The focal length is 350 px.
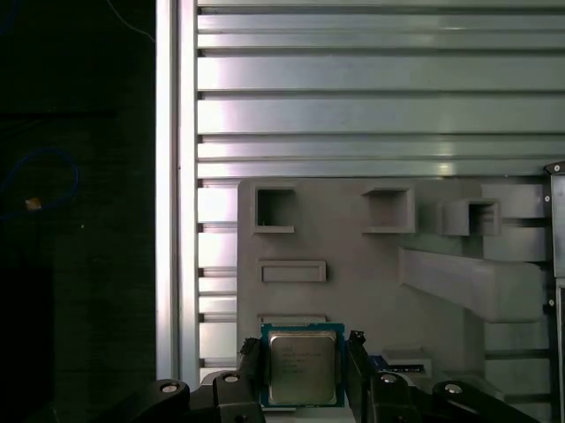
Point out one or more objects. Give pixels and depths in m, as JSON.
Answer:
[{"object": "cpu", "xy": [302, 365], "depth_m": 0.150}, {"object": "grey moulded tray", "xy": [353, 265], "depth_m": 0.306}, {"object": "slatted metal table", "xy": [353, 98], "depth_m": 0.319}]

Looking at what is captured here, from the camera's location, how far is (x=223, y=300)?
31.1cm

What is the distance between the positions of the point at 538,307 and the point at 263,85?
0.264m

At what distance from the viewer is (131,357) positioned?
1143mm

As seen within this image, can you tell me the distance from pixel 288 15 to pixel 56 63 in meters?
1.194

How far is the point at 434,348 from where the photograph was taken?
30.6cm

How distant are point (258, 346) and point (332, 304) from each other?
169 millimetres

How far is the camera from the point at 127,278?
3.766ft

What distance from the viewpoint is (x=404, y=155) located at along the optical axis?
31.8cm

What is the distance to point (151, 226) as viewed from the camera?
1154 millimetres

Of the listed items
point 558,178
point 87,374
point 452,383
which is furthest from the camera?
point 87,374

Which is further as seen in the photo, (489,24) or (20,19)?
(20,19)

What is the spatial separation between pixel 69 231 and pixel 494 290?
1275 millimetres

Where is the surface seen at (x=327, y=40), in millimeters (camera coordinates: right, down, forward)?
(43, -163, 321)

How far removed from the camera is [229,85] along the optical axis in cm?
31.8

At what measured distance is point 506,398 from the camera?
31.4 cm

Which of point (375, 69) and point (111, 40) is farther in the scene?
point (111, 40)

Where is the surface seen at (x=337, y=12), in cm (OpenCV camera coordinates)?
(5.2, -18.9, 32.2)
